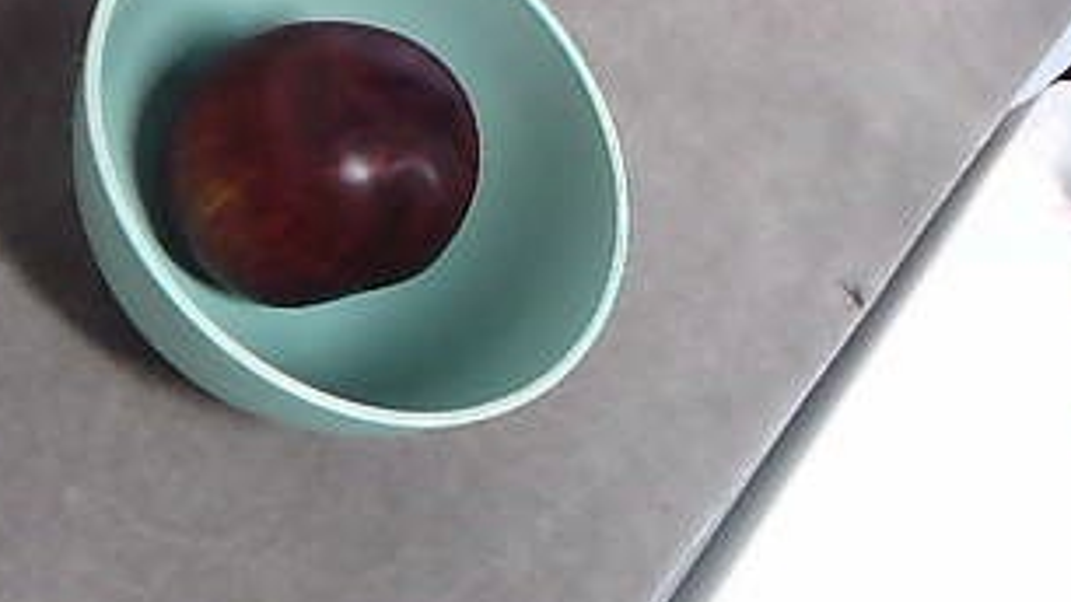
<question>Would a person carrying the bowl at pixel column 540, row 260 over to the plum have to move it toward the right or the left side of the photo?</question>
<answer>left</answer>
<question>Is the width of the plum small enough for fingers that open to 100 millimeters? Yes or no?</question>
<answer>Yes</answer>
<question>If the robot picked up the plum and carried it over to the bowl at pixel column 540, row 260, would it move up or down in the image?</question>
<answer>down</answer>
